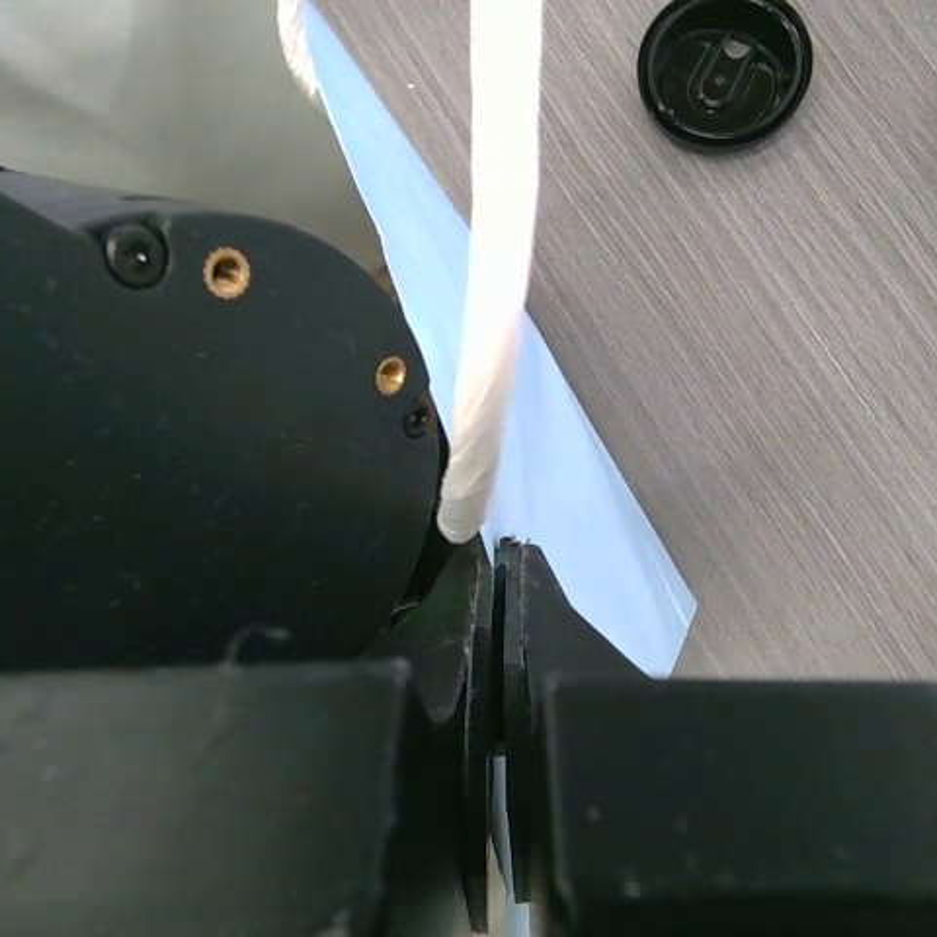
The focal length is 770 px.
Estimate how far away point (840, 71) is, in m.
0.414
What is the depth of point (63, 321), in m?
0.073
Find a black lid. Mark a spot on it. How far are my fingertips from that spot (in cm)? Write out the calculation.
Where the fingertips would meet: at (504, 560), depth ≈ 14.9 cm
Black lid: at (721, 63), depth ≈ 41.1 cm
Forward = object depth − fingertip depth = 41.1 − 14.9 = 26.2 cm
Right of the fingertips ≈ 11.3 cm
Down from the fingertips ≈ -23.7 cm
Total distance = √(forward² + right² + down²) = √(26.2² + 11.3² + (-23.7)²) = 37.1 cm
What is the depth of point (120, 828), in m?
0.030
